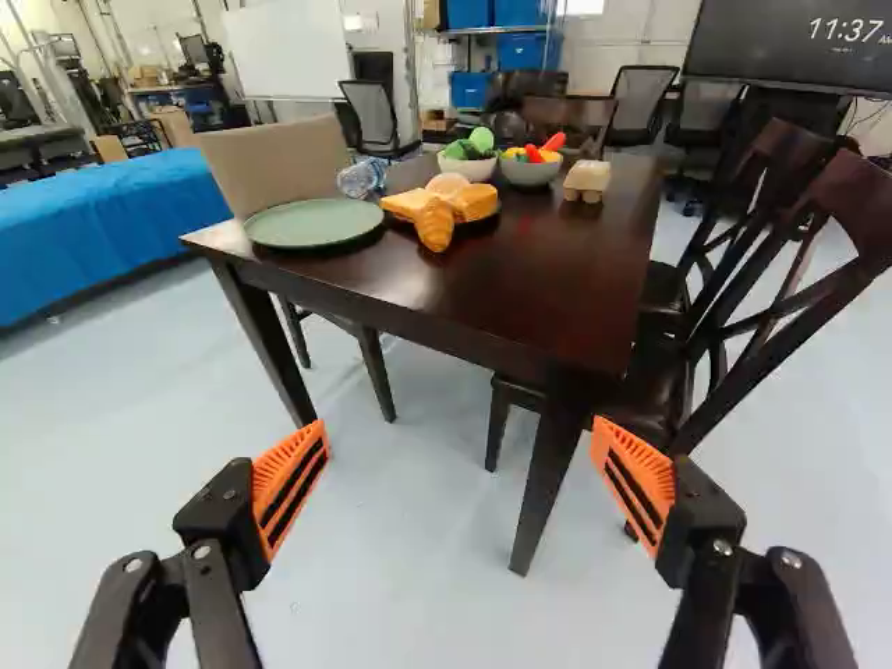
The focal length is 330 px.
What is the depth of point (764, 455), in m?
1.045
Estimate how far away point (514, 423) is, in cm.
117.3
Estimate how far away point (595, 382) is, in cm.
34.9
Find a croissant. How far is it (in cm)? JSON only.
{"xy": [435, 226], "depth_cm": 53.9}
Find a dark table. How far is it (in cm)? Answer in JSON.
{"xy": [558, 286], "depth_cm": 46.6}
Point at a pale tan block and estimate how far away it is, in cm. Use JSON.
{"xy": [587, 180], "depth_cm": 72.5}
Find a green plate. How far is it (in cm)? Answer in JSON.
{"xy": [315, 223], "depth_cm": 64.8}
